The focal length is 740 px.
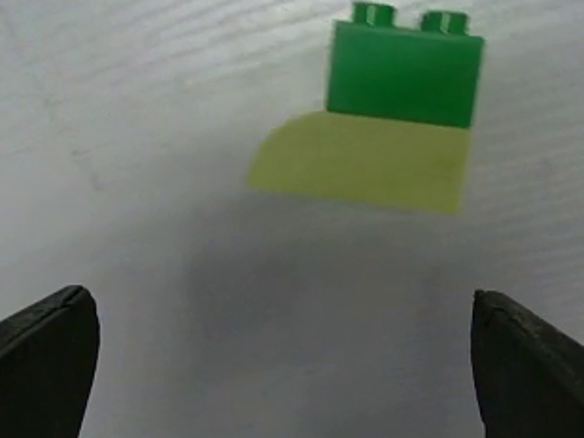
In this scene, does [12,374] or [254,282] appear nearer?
[12,374]

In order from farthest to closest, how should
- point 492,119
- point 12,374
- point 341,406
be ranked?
1. point 341,406
2. point 492,119
3. point 12,374

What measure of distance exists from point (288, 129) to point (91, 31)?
0.218ft

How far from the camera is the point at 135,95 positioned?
19.5cm

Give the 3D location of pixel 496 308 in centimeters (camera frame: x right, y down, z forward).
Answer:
(3.6, 1.6, 13.0)

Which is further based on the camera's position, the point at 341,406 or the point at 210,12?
the point at 341,406

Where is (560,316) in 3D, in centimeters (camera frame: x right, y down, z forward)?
(7.2, 2.6, 19.6)

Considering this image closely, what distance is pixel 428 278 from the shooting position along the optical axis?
198mm

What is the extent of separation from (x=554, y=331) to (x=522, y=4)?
0.096 meters

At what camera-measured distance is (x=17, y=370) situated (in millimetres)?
113

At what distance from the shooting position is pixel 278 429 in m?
0.213

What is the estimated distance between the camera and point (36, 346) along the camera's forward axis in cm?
12.0

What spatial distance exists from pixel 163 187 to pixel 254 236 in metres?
0.028

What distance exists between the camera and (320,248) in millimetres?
199

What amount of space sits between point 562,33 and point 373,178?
0.209 feet

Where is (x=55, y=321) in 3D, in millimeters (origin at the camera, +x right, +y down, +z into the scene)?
(-41, 18, 129)

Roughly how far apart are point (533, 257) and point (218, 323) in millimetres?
87

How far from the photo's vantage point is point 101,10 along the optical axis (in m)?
0.191

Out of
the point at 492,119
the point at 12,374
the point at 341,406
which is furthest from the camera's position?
the point at 341,406

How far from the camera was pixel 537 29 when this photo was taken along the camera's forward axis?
0.181 m

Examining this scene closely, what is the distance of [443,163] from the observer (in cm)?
16.0

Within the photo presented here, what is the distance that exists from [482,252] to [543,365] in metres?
0.096
